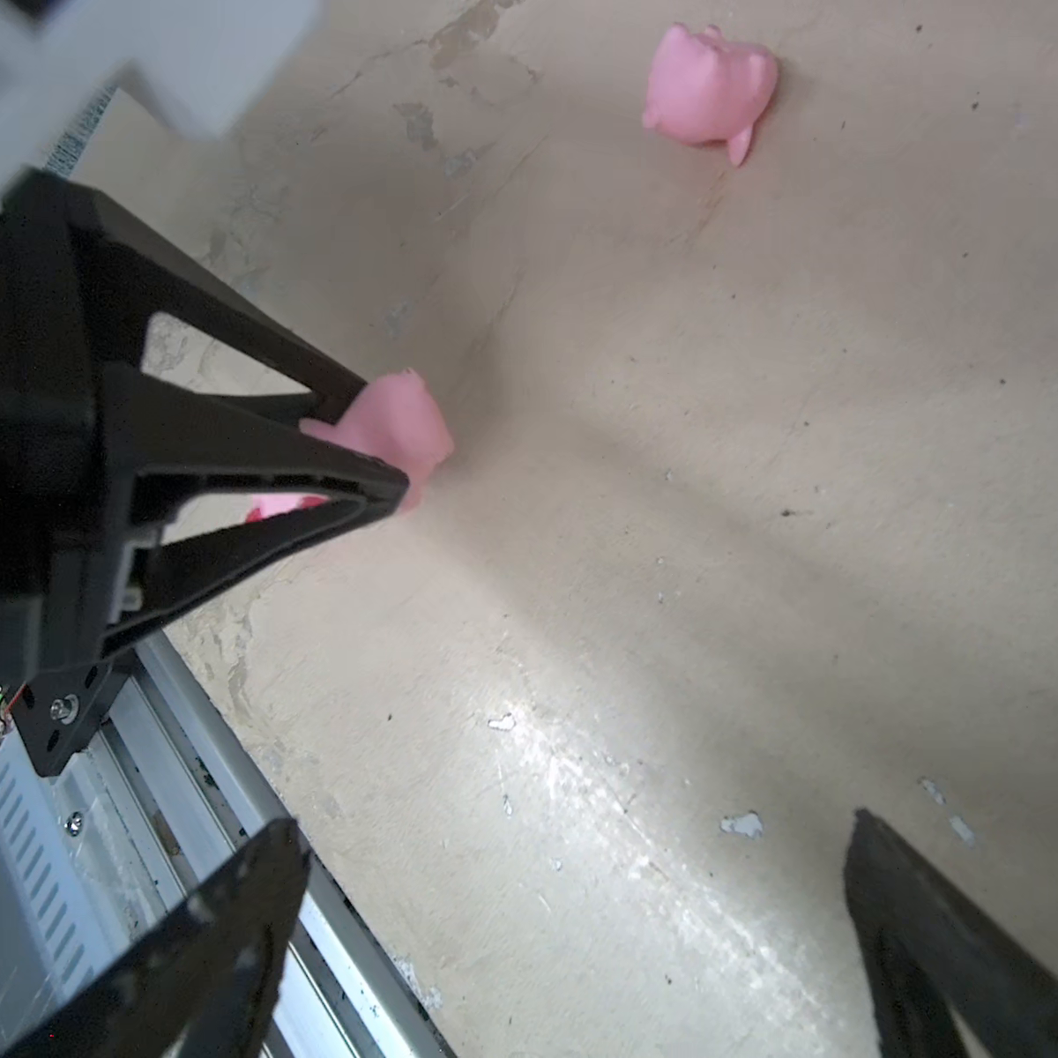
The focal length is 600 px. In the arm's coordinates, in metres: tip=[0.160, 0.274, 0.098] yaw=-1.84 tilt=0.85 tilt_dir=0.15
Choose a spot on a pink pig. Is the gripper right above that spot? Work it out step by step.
Pink pig: pixel (711, 75)
Going straight down, the gripper lands at: (696, 792)
Gap right in the picture: about 0.025 m
Gap up in the picture: about 0.190 m
Picture right, in the arm's axes = (cos(yaw), sin(yaw)) = (cos(-1.84), sin(-1.84)) = (-0.266, -0.964)
Picture up, in the arm's axes = (-sin(yaw), cos(yaw)) = (0.964, -0.266)
Move = gap right * picture right + gap up * picture up = 0.025 * (-0.266, -0.964) + 0.190 * (0.964, -0.266) = (0.177, -0.075) m
New position = tip + move = (0.160, 0.274) + (0.177, -0.075) = (0.337, 0.199) m
Length of the move = sqrt(0.177^2 + (-0.075)^2) = 0.192 m
Lined up (within 0.02 m)? 0.192 >= 0.02, so no
